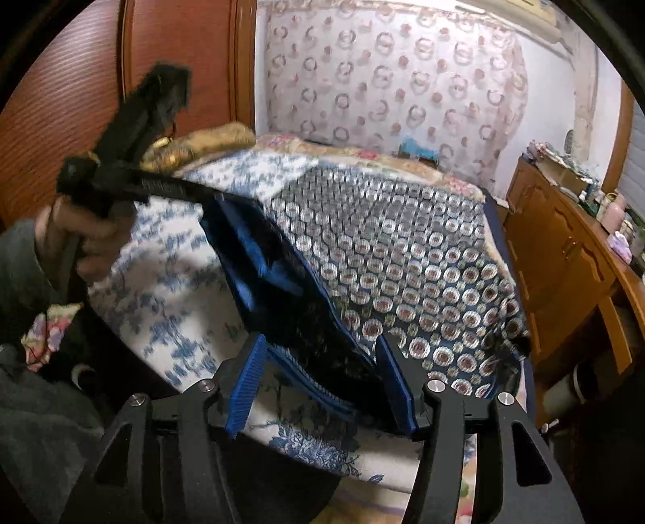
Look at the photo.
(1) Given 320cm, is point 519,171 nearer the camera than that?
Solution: Yes.
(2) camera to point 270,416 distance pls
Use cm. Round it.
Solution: 17cm.
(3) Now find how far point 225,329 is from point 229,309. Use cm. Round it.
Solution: 2cm.
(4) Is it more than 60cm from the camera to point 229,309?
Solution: No.
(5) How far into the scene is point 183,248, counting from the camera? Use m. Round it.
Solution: 0.29m.
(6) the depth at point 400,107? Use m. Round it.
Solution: 1.67m.
